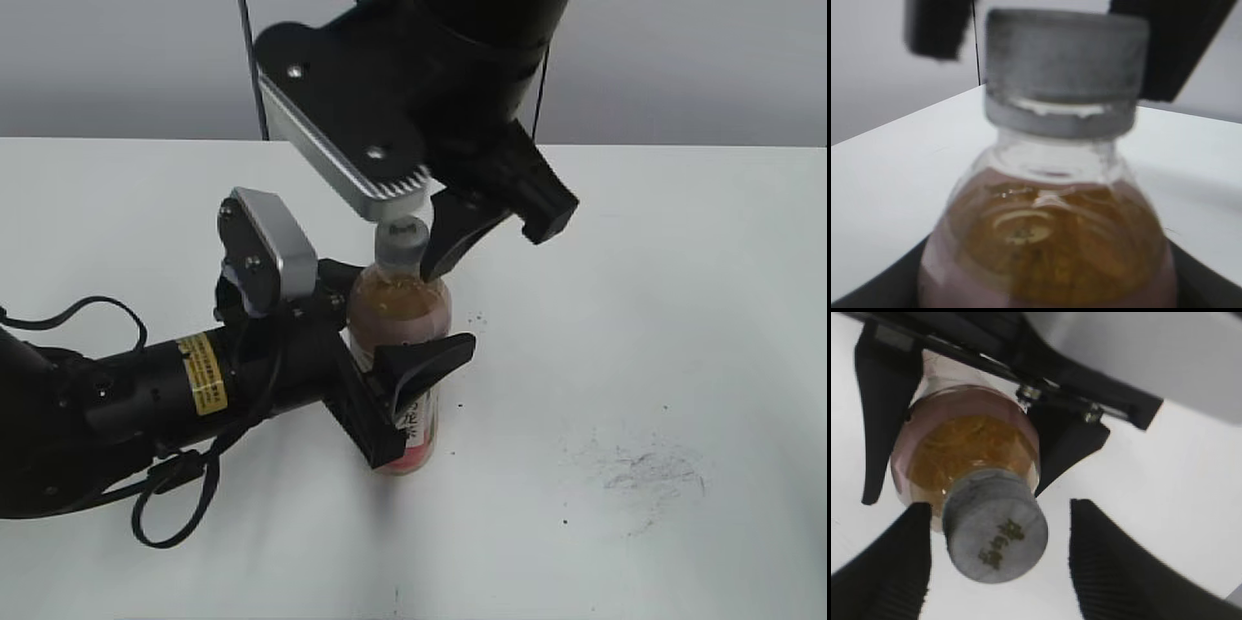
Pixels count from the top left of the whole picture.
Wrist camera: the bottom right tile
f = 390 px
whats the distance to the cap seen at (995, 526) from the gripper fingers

1.8 cm

